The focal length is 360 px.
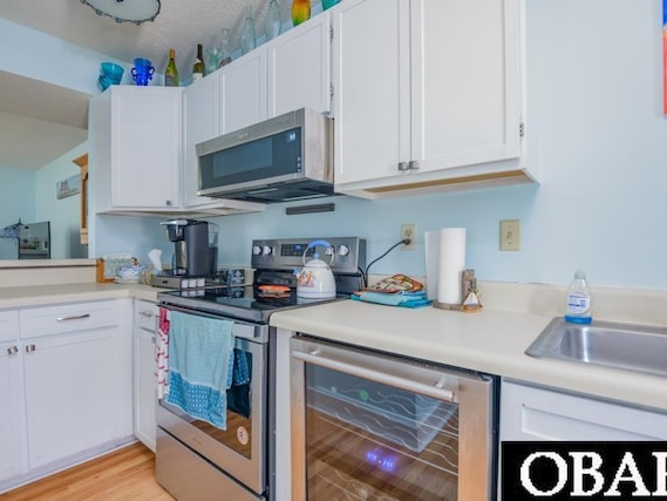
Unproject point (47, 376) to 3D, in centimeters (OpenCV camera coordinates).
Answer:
(-137, 60, 171)

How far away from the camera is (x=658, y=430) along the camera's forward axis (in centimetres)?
64

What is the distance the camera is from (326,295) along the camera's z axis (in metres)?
1.56

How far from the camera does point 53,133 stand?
4.11m

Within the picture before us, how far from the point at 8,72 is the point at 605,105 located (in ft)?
9.71

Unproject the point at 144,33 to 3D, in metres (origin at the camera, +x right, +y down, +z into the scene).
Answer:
(-1.17, -1.34, 2.23)

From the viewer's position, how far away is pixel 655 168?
1103 mm

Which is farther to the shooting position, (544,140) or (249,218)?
(249,218)

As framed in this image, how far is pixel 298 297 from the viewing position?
5.19ft

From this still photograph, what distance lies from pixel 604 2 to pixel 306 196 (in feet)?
4.42

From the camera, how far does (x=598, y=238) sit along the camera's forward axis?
119cm

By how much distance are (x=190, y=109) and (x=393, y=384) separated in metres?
2.00

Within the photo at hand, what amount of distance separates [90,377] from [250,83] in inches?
67.0

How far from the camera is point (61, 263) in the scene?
226 centimetres

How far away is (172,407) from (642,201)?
1.92 metres

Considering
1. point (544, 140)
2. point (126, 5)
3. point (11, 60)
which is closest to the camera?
point (544, 140)

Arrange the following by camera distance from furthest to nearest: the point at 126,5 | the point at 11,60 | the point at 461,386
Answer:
the point at 11,60
the point at 126,5
the point at 461,386

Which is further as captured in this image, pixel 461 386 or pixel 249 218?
pixel 249 218

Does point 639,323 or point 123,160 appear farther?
point 123,160

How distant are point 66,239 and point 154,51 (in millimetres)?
4040

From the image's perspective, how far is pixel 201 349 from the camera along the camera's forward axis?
4.50ft

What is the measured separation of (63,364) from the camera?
5.75 ft

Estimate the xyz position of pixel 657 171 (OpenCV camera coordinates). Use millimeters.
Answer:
(962, -234, 1101)
